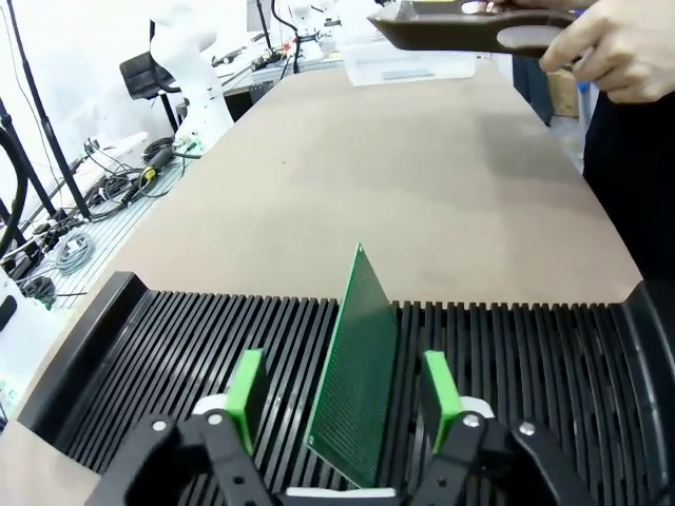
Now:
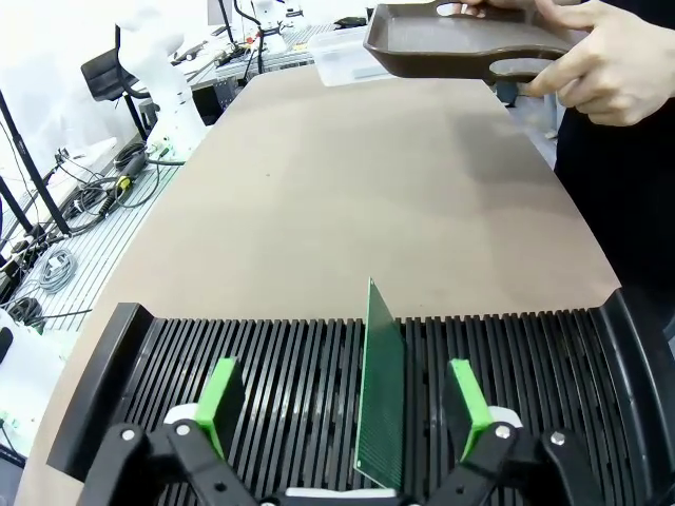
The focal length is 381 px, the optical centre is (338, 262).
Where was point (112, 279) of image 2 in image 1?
[118, 256]
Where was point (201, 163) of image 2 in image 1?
[221, 153]
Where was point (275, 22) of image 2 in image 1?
[312, 29]
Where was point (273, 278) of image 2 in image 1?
[274, 260]
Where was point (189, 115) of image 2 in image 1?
[218, 111]
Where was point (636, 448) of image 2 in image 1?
[656, 464]
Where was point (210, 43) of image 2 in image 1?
[248, 49]
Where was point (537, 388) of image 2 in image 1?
[545, 387]
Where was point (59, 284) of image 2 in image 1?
[75, 265]
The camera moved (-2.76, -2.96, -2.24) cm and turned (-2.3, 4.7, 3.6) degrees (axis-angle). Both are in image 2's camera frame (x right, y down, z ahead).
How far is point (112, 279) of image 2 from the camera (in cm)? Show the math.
In image 1: (118, 256)
Lens distortion: too large to triangulate
Estimated depth ≈ 44.3 cm
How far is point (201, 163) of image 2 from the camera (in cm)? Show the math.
In image 1: (221, 153)
Lens distortion: too large to triangulate
Estimated depth ≈ 63.9 cm
